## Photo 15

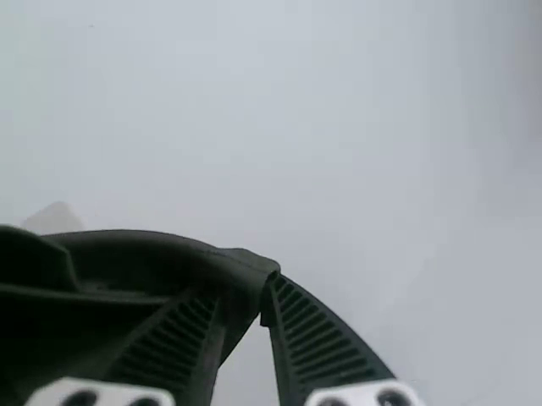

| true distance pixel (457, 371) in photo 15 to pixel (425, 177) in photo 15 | 9 inches |
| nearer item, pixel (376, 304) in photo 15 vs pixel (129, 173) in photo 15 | pixel (129, 173) in photo 15 |
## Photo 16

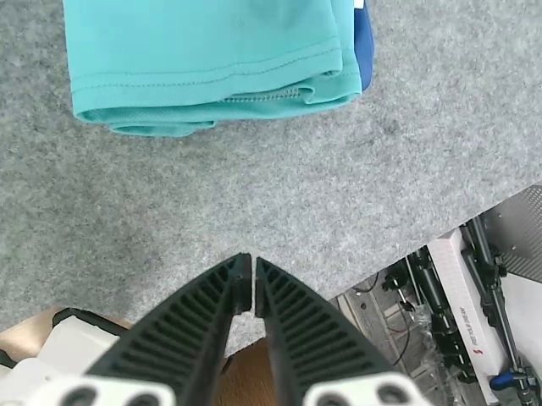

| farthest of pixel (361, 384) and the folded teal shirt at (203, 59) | the folded teal shirt at (203, 59) |
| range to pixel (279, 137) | 11 inches |
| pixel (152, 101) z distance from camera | 7 inches |
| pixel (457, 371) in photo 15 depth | 18 inches |
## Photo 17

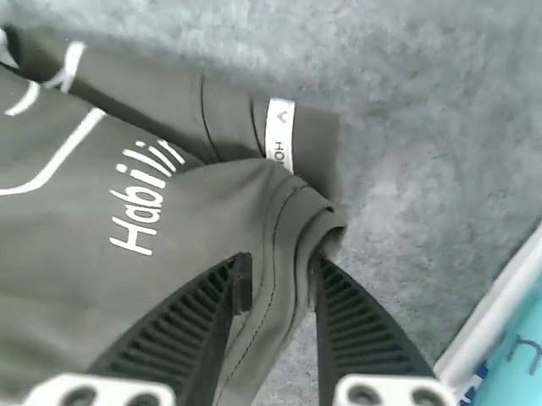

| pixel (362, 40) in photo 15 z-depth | 17 inches |
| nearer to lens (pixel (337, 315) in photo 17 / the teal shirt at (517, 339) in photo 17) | pixel (337, 315) in photo 17 |
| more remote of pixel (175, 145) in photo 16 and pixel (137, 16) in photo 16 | pixel (175, 145) in photo 16 |
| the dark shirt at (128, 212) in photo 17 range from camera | 6 inches |
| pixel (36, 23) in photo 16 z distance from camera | 9 inches |
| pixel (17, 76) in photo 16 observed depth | 9 inches |
